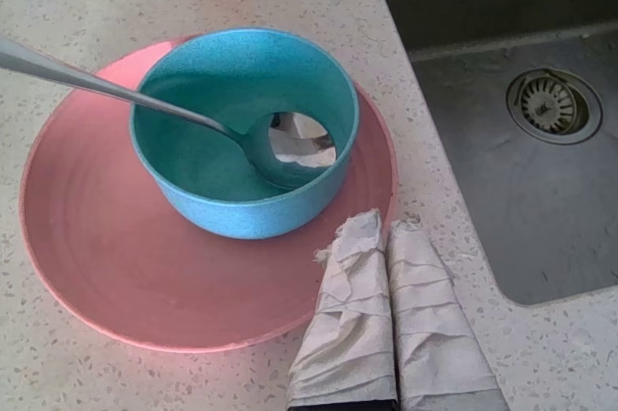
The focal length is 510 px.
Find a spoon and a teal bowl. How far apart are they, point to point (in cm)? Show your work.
Spoon: pixel (287, 144), depth ≈ 27.5 cm
Teal bowl: pixel (243, 74), depth ≈ 29.8 cm
Difference in the image plane ≈ 5.4 cm
Depth difference = 29.8 − 27.5 = 2.3 cm
Total distance = √(difference in the image plane² + depth difference²) = √(5.4² + 2.3²) = 5.9 cm
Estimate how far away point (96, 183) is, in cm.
28.6
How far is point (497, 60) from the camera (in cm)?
66.5
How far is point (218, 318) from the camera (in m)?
0.26
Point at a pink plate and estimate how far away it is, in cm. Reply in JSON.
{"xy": [183, 289], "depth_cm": 26.7}
